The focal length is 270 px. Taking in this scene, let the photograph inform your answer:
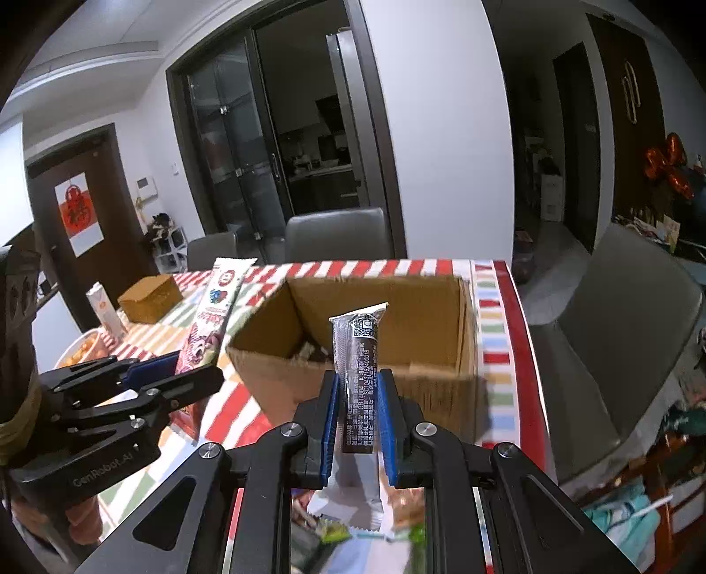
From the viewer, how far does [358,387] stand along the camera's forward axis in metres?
0.12

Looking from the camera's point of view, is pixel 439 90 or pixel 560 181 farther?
pixel 560 181

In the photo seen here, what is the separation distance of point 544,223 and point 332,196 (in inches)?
109.41

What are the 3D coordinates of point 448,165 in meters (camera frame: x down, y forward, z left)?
(-0.671, 1.144, -0.440)

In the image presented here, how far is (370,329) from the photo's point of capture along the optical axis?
127 millimetres

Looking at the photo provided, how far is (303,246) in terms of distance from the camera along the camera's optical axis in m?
0.88

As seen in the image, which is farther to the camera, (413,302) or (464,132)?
(464,132)

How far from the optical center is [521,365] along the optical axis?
13.29 inches

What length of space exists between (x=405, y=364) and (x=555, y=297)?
5.691 feet

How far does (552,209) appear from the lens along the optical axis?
256.7cm

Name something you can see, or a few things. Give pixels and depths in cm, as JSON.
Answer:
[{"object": "dark snack bar", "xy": [360, 384], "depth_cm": 11.5}]

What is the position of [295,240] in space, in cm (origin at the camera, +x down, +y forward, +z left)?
(-21.4, 88.9, 20.9)

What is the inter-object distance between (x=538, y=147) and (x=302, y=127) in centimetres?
325.8

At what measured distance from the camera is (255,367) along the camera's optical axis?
0.789 feet

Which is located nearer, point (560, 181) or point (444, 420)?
point (444, 420)

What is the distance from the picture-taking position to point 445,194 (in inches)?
48.62

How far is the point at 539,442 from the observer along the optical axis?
9.24 inches

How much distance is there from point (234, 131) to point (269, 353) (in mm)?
1834
